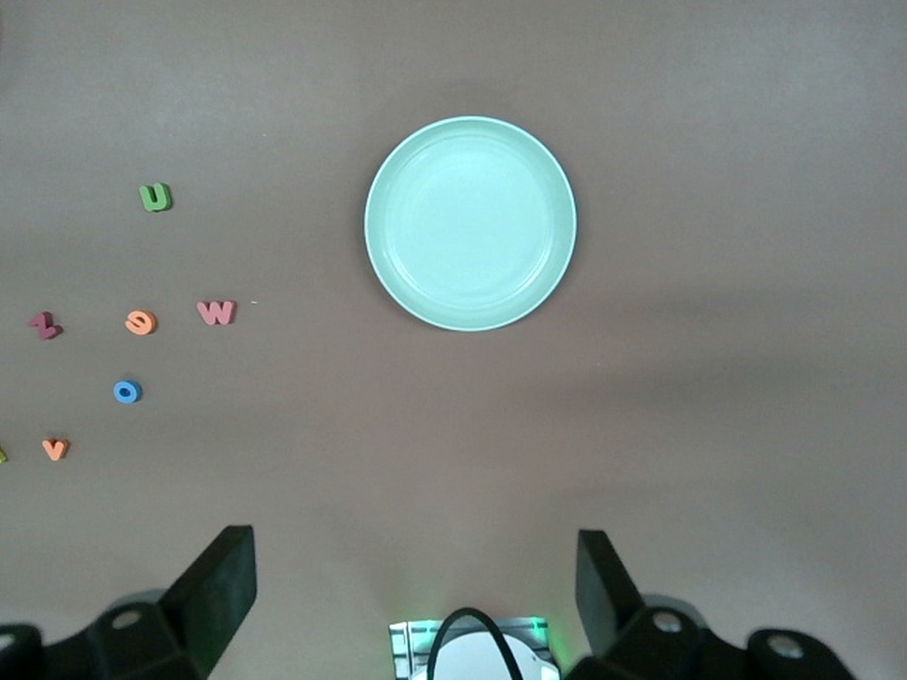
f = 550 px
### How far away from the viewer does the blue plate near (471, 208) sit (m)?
0.531 metres.

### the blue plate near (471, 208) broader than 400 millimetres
No.

